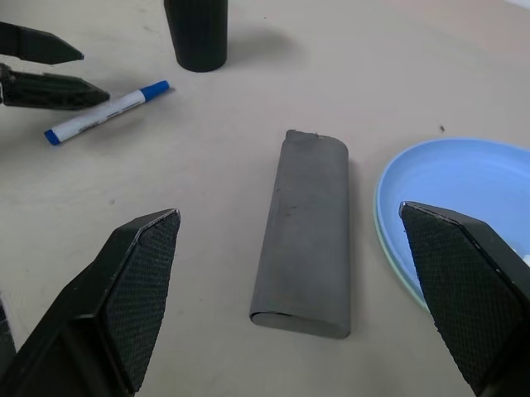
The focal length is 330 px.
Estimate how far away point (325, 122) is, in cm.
32.5
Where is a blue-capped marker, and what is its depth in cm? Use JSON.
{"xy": [105, 112], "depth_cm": 32.2}
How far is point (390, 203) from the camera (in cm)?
24.9
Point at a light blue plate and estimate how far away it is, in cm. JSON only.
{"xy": [477, 178], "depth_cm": 27.7}
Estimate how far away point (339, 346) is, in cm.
20.0
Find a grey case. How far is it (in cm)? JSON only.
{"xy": [302, 280], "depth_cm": 20.5}
